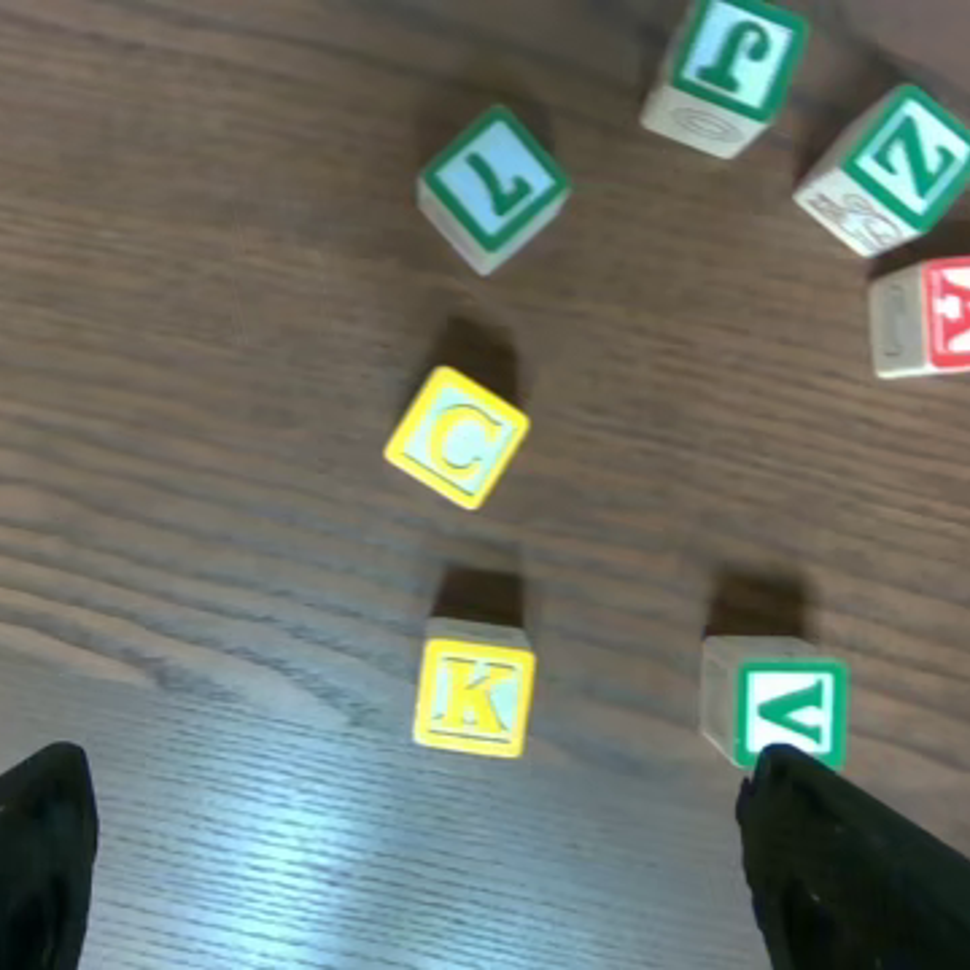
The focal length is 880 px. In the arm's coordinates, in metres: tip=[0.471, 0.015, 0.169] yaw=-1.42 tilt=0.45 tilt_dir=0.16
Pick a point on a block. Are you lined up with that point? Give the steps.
Block: at (903, 160)
Where the gripper would land: (409, 590)
Offset right in the picture: about 0.132 m
Offset up in the picture: about 0.121 m
Picture right, in the arm's axes = (cos(yaw), sin(yaw)) = (cos(-1.42), sin(-1.42)) = (0.150, -0.989)
Picture up, in the arm's axes = (-sin(yaw), cos(yaw)) = (0.989, 0.150)
Move = offset right * picture right + offset up * picture up = 0.132 * (0.150, -0.989) + 0.121 * (0.989, 0.150) = (0.139, -0.112) m
Goal = tip + move = (0.471, 0.015) + (0.139, -0.112) = (0.610, -0.097) m
Distance to move = sqrt(0.139^2 + (-0.112)^2) = 0.179 m
Lined up (within 0.02 m)? 0.179 >= 0.02, so no
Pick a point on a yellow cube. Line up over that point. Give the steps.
Yellow cube: at (462, 432)
Where the gripper would land: (409, 590)
Offset right in the picture: about 0.014 m
Offset up in the picture: about 0.046 m
Picture right, in the arm's axes = (cos(yaw), sin(yaw)) = (cos(-1.42), sin(-1.42)) = (0.150, -0.989)
Picture up, in the arm's axes = (-sin(yaw), cos(yaw)) = (0.989, 0.150)
Move = offset right * picture right + offset up * picture up = 0.014 * (0.150, -0.989) + 0.046 * (0.989, 0.150) = (0.048, -0.007) m
Goal = tip + move = (0.471, 0.015) + (0.048, -0.007) = (0.519, 0.008) m
Distance to move = sqrt(0.048^2 + (-0.007)^2) = 0.049 m
Lined up to begin with (within 0.02 m)? 0.049 >= 0.02, so no
